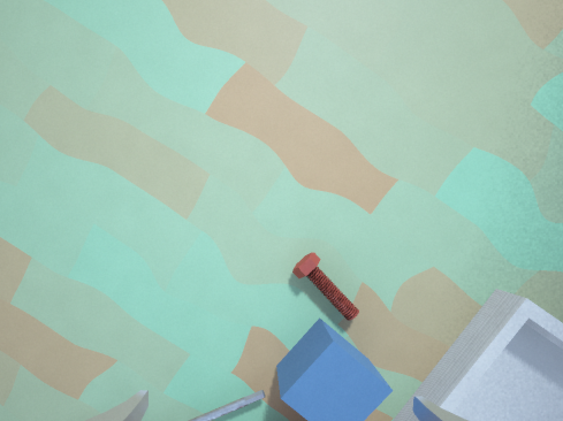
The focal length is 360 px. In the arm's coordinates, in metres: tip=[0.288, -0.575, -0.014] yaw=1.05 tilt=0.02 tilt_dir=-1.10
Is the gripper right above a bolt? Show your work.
Bolt: at (325, 285)
Where the gripper would land: (272, 332)
Offset right in the picture ≈ 0.024 m
Offset up in the picture ≈ 0.028 m
Picture right, in the arm's axes = (cos(yaw), sin(yaw)) = (cos(1.05), sin(1.05)) = (0.498, 0.867)
Picture up, in the arm's axes = (-sin(yaw), cos(yaw)) = (-0.867, 0.498)
Move = offset right × picture right + offset up × picture up = 0.024 × (0.498, 0.867) + 0.028 × (-0.867, 0.498) = (-0.012, 0.035) m
New position = tip + move = (0.288, -0.575) + (-0.012, 0.035) = (0.276, -0.540) m
Distance to move = √((-0.012)² + 0.035²) = 0.037 m
Lined up (within 0.02 m)? 0.037 ≥ 0.02, so no
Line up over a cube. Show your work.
Cube: at (331, 382)
Where the gripper would land: (272, 332)
Offset right in the picture ≈ 0.024 m
Offset up in the picture ≈ -0.010 m
Picture right, in the arm's axes = (cos(yaw), sin(yaw)) = (cos(1.05), sin(1.05)) = (0.498, 0.867)
Picture up, in the arm's axes = (-sin(yaw), cos(yaw)) = (-0.867, 0.498)
Move = offset right × picture right + offset up × picture up = 0.024 × (0.498, 0.867) + (-0.010) × (-0.867, 0.498) = (0.021, 0.016) m
New position = tip + move = (0.288, -0.575) + (0.021, 0.016) = (0.309, -0.559) m
Distance to move = √(0.021² + 0.016²) = 0.026 m
Lined up to begin with (within 0.02 m)? 0.026 ≥ 0.02, so no
